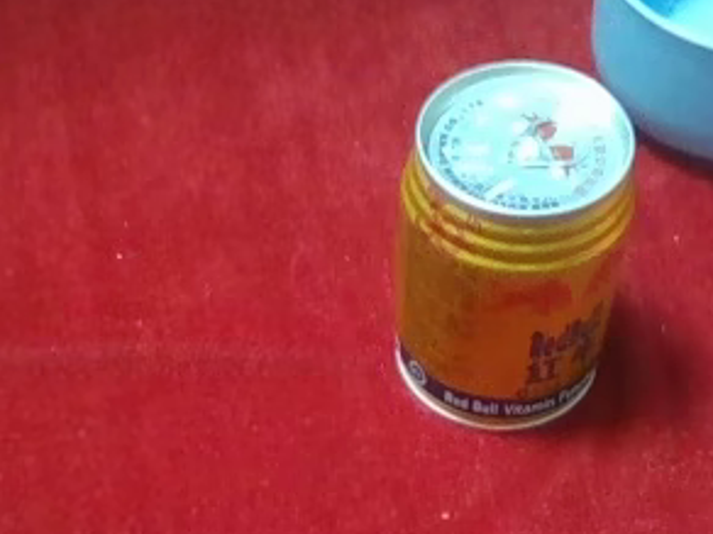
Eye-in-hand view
[request] What gripper opening do I need for the can @ [518, 176] (meters)? No need to be exact.
[reply] Approximately 0.06m.
[request] Check the length of the can @ [518, 176]. [meters] No need to be exact.
[reply] Approximately 0.11m.
